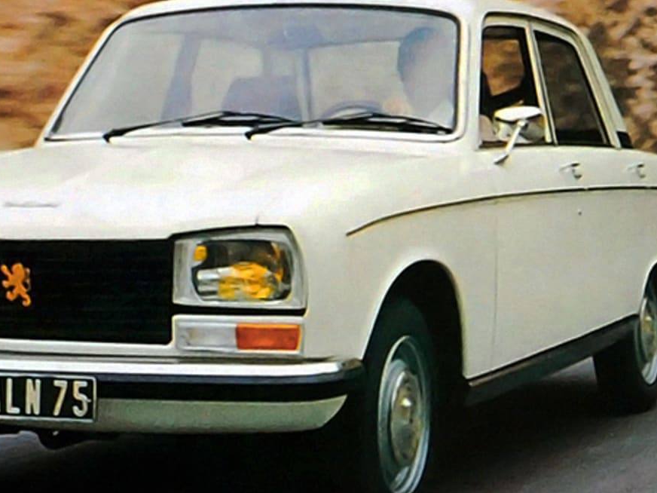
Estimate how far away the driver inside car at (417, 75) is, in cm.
584.8
